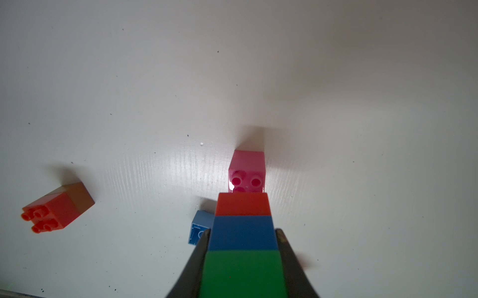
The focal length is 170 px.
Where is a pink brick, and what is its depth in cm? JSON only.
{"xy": [248, 162], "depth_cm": 15.0}
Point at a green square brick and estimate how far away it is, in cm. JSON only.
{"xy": [256, 264], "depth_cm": 7.0}
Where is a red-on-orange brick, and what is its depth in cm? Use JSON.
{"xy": [234, 203], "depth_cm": 9.8}
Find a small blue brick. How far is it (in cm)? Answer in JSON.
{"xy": [238, 233], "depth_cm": 8.2}
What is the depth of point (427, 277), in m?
0.22
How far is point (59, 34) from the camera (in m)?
0.14
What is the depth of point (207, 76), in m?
0.15
